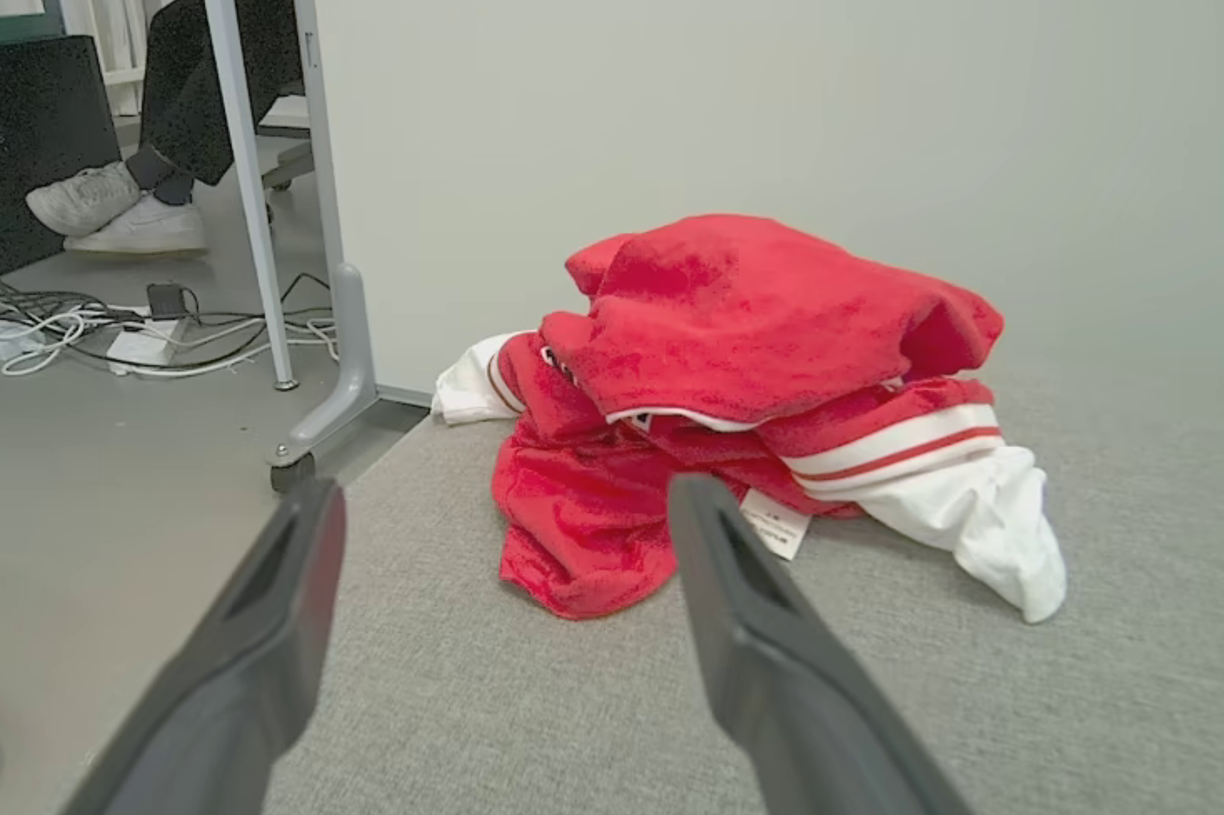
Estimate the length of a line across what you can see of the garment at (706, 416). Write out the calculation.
Actual size: about 24.1 cm
Endpoints: (440, 415), (996, 419)
Size in the image = sqrt((996 - 440)^2 + (419 - 415)^2) = 556 px
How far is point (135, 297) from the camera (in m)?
1.69
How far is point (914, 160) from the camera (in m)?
0.73
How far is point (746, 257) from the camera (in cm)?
29.5
